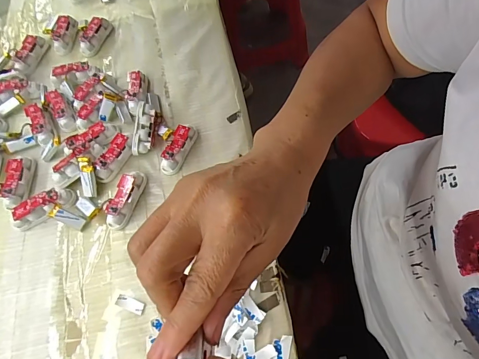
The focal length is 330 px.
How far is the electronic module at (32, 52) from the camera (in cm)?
44.3
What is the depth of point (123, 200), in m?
0.337
